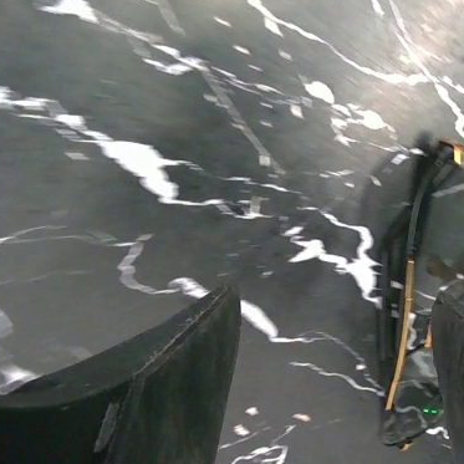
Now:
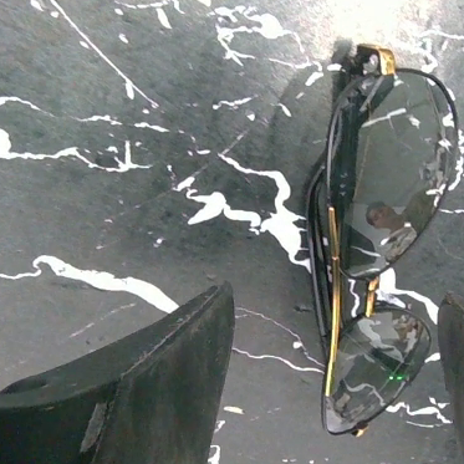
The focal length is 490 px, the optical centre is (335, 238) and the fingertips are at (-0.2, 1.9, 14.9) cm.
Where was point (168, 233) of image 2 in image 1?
[273, 268]
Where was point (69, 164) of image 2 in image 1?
[210, 211]
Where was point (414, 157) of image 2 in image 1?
out of view
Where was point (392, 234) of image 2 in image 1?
[449, 283]
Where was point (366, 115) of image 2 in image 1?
[435, 187]
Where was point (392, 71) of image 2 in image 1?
[462, 160]
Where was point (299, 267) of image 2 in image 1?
[370, 303]
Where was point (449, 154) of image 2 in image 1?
out of view
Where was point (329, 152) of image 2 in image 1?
[409, 217]
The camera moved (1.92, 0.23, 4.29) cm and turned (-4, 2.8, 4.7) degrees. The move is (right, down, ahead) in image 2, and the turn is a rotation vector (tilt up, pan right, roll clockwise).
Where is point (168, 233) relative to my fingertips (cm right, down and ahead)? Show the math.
Match in image 1: (273, 268)
Lens distortion: small
Corrected for the turn = (273, 268) rotated by (4, -2.8, -4.7) degrees = (250, 240)
Disparity in x = 250 - 168 = 82 px
Pixels from centre = 250 - 335 = -85 px
Depth = (focal length × move right - pixels from centre × move ahead) / disparity = (490 × 1.92 - (-85) × 4.29) / 82 = (940.8 - (-364.65)) / 82 = 1305.45 / 82 = 15.9 cm
Right of the camera = (x - centre x) × depth / focal length = (168 - 335) × 15.9 / 490 = -5.4 cm
Down from the camera = (y - centre y) × depth / focal length = (233 - 238) × 15.9 / 490 = -0.2 cm
From the fingertips = (right, down, depth) - fingertips = (-5.4, -0.2, 15.9) - (-0.2, 1.9, 14.9) = (-5.2, -2.1, 1.0) cm
Between the fingers? no
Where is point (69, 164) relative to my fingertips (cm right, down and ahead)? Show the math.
Match in image 1: (210, 211)
Lens distortion: small
Corrected for the turn = (210, 211) rotated by (4, -2.8, -4.7) degrees = (180, 187)
Disparity in x = 180 - 69 = 111 px
Pixels from centre = 180 - 335 = -155 px
Depth = (focal length × move right - pixels from centre × move ahead) / disparity = (490 × 1.92 - (-155) × 4.29) / 111 = (940.8 - (-664.95)) / 111 = 1605.75 / 111 = 14.5 cm
Right of the camera = (x - centre x) × depth / focal length = (69 - 335) × 14.5 / 490 = -7.9 cm
Down from the camera = (y - centre y) × depth / focal length = (164 - 238) × 14.5 / 490 = -2.2 cm
From the fingertips = (right, down, depth) - fingertips = (-7.9, -2.2, 14.5) - (-0.2, 1.9, 14.9) = (-7.7, -4.1, -0.4) cm
Between the fingers? no
